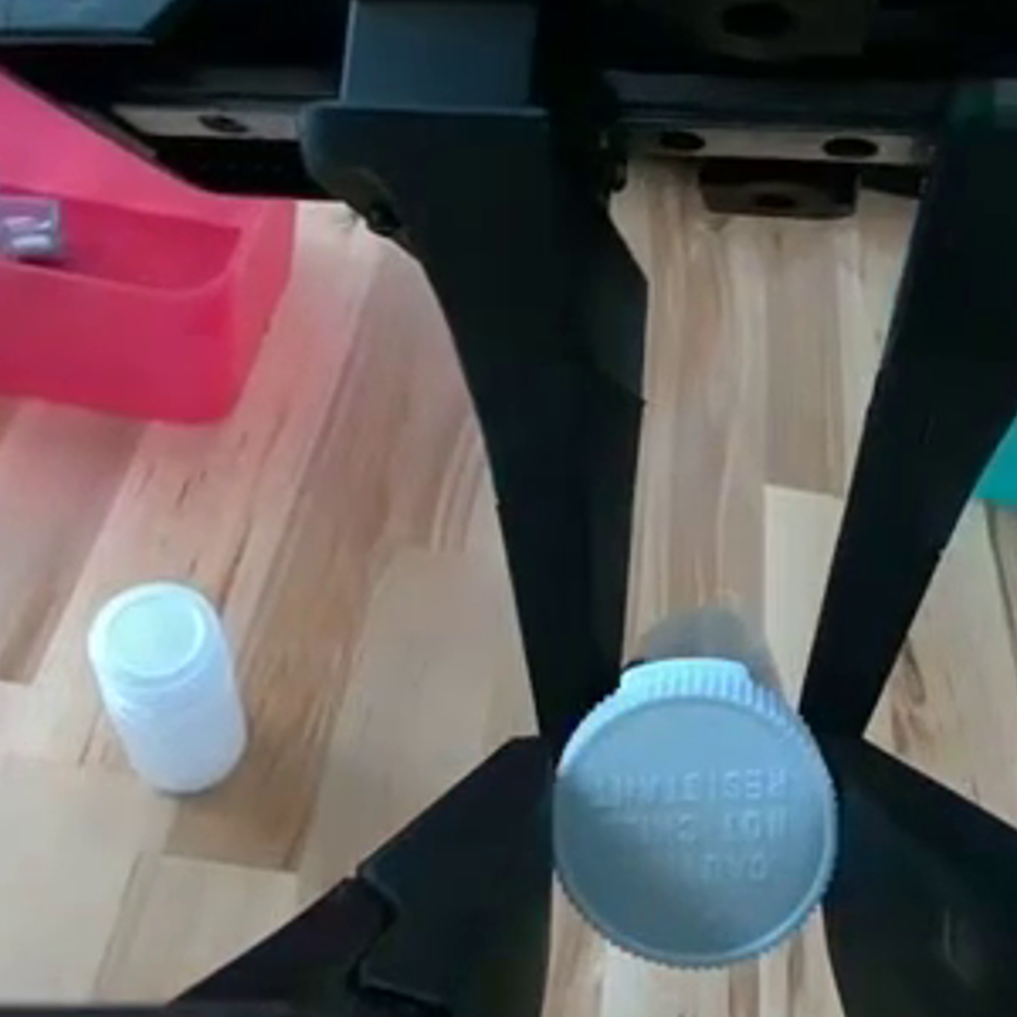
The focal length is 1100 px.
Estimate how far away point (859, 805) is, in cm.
9.0
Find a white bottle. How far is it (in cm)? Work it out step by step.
Pixel: (167, 689)
Edges: (104, 701), (234, 675)
Span in pixels = √((234 − 104)² + (701 − 675)²) = 133 px
Actual span ≈ 3.2 cm
Distance from the camera = focal length × actual span / span in pixels = 1100 × 3.2 / 133 = 26.5 cm
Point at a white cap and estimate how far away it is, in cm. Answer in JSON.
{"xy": [689, 815], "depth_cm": 9.8}
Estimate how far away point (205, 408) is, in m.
0.386
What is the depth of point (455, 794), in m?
0.088
